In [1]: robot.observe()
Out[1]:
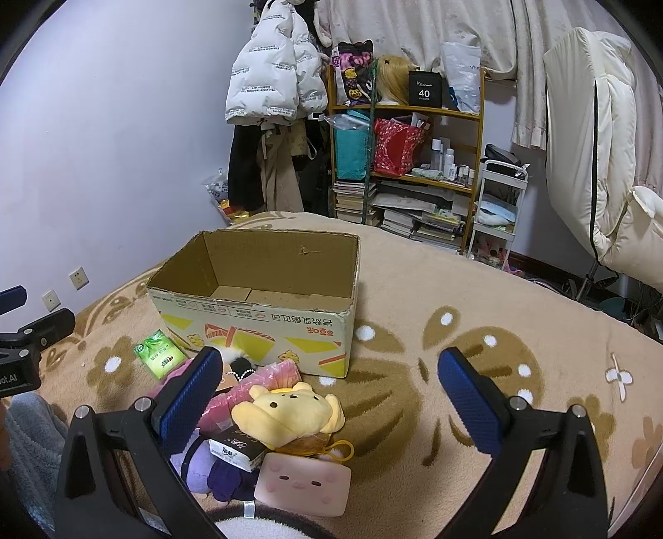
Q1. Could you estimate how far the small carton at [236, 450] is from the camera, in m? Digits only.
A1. 0.168

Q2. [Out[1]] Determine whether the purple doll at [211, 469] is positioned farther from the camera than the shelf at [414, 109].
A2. no

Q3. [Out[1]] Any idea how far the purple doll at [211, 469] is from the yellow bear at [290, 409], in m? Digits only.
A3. 0.102

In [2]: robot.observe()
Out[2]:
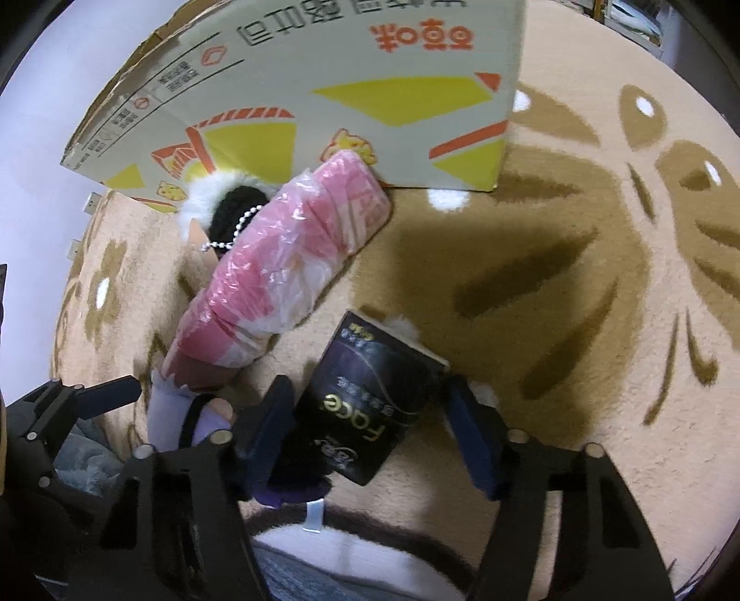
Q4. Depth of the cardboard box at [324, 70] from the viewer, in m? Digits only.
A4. 0.060

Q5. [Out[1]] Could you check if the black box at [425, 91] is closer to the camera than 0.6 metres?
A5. no

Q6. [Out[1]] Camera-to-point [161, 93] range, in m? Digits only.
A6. 0.801

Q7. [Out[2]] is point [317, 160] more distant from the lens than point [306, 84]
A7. yes

